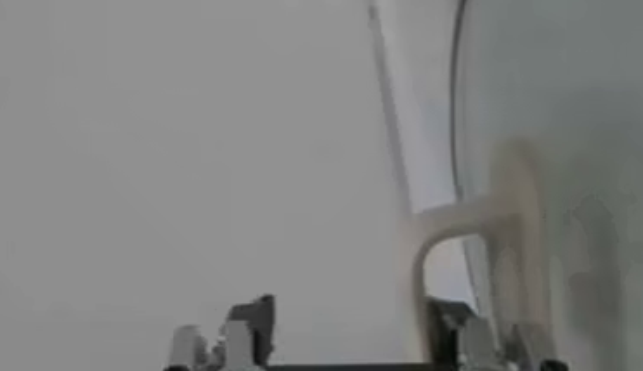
**So how far away from us is pixel (591, 25) in this picture?**
Around 0.170 meters.

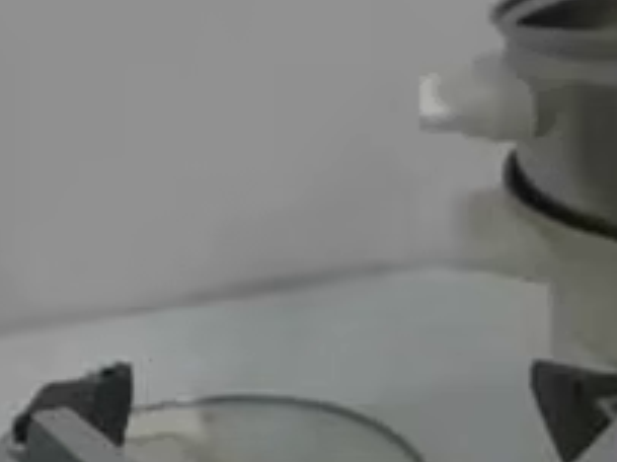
**So how far away from us is pixel (351, 247) in this picture?**
Around 0.775 meters.

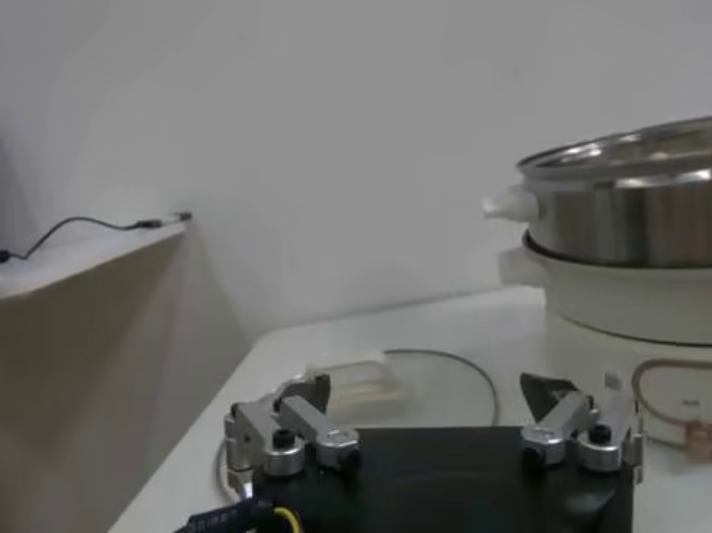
**So how far away from us is pixel (387, 23) in this picture?**
Around 0.677 meters.

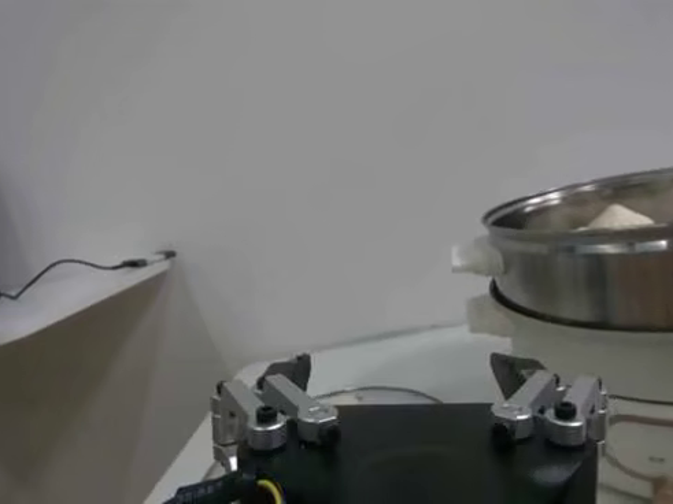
**So how far away from us is pixel (376, 245) in this picture?**
Around 0.750 meters.

